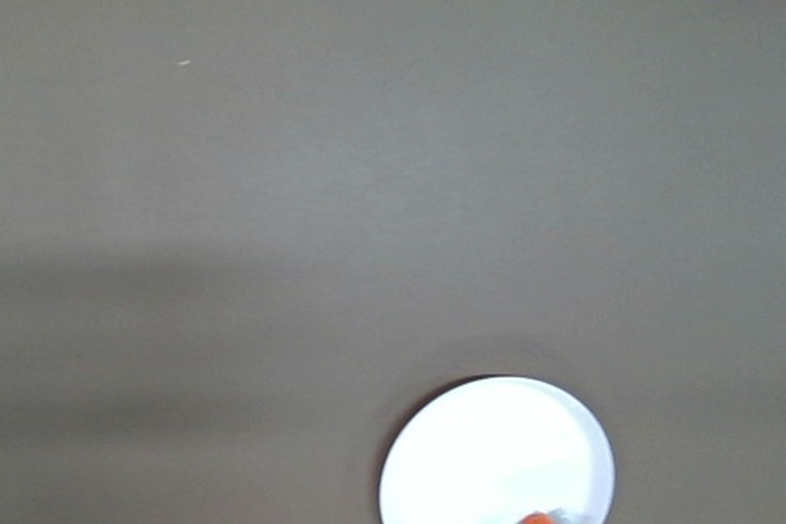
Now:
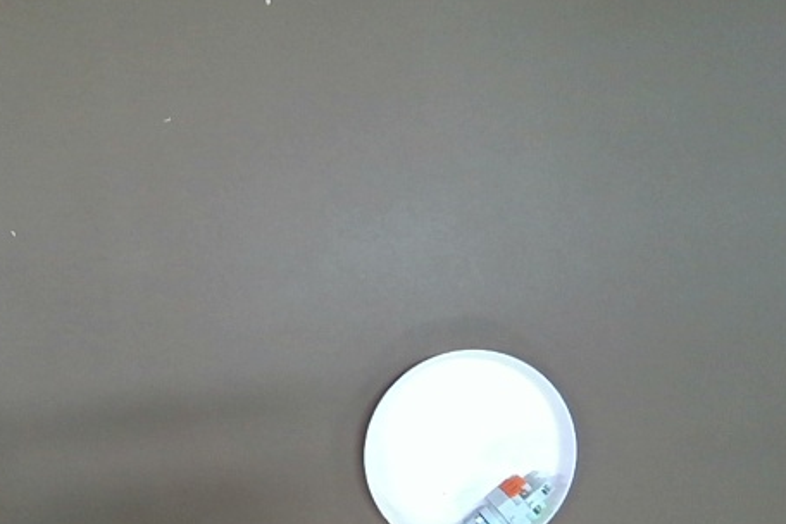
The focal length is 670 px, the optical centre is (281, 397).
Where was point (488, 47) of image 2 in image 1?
[583, 14]
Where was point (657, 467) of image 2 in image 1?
[688, 512]
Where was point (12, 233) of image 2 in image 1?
out of view
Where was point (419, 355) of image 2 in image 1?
[454, 375]
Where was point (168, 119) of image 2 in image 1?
[183, 62]
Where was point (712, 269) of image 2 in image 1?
out of view
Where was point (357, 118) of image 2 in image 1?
[416, 85]
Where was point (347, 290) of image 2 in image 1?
[380, 293]
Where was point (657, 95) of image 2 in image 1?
[768, 96]
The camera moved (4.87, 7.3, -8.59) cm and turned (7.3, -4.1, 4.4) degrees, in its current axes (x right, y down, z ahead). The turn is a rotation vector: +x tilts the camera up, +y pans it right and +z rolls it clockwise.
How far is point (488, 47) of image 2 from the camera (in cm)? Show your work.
In image 1: (583, 14)
Lens distortion: small
Corrected for the turn = (583, 14) rotated by (-7.3, 4.1, -4.4) degrees = (594, 87)
Shift in x = 594 − 488 = 106 px
Pixels from centre = 594 − 281 = 313 px
Depth = (focal length × move right − pixels from centre × move ahead) ÷ shift = (670 × 4.87 − 313 × (-8.59)) ÷ 106 = (3262.9 − (-2688.67)) ÷ 106 = 5951.57 ÷ 106 = 56.1 cm
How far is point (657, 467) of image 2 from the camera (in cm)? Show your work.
In image 1: (688, 512)
Lens distortion: small
Corrected for the turn = (688, 512) rotated by (-7.3, 4.1, -4.4) degrees = (782, 574)
Shift in x = 782 − 657 = 125 px
Pixels from centre = 782 − 281 = 501 px
Depth = (focal length × move right − pixels from centre × move ahead) ÷ shift = (670 × 4.87 − 501 × (-8.59)) ÷ 125 = (3262.9 − (-4303.59)) ÷ 125 = 7566.49 ÷ 125 = 60.5 cm
